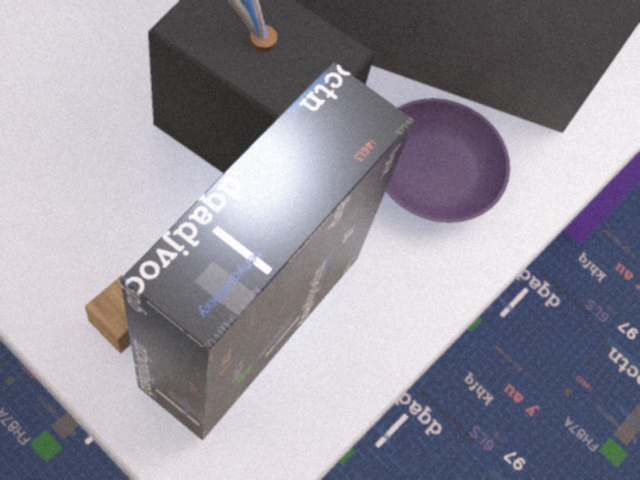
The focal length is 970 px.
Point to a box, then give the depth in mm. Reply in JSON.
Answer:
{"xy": [260, 249], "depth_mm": 490}

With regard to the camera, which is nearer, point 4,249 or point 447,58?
point 4,249

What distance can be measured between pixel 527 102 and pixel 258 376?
0.30m

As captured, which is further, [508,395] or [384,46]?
[508,395]

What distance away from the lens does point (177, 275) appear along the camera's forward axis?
479 millimetres

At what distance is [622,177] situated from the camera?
157.8cm

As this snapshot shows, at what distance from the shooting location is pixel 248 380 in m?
0.64

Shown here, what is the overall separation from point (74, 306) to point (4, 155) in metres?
0.13

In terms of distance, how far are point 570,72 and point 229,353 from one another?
1.176ft

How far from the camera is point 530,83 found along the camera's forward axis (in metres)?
0.74

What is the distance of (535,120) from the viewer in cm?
78.0

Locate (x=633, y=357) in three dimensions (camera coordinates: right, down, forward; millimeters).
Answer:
(554, 207, 1705)

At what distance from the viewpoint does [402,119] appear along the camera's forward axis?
533 millimetres

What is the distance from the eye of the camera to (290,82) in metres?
0.62

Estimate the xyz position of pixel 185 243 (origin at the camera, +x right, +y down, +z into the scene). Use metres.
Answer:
(-0.068, 0.002, 0.487)

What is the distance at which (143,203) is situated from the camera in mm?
711

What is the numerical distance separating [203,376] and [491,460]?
3.860ft

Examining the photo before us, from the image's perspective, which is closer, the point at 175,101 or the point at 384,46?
the point at 175,101
